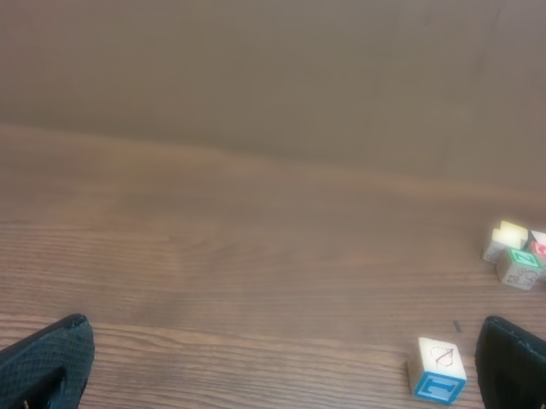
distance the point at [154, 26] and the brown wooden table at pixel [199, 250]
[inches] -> Straight line: 13.9 inches.
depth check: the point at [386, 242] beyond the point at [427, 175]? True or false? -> False.
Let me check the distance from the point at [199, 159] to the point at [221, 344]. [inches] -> ~13.5 inches
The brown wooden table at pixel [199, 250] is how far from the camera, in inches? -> 15.1 inches, roughly.
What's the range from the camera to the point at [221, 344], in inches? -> 11.4 inches.
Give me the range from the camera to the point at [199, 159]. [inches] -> The point at [199, 159] sits about 22.5 inches away.
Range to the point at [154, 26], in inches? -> 21.0 inches or so.
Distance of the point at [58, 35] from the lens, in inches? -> Its depth is about 21.3 inches.
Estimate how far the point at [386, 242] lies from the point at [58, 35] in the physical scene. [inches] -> ~21.5 inches
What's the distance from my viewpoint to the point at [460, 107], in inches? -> The point at [460, 107] sits about 22.8 inches away.
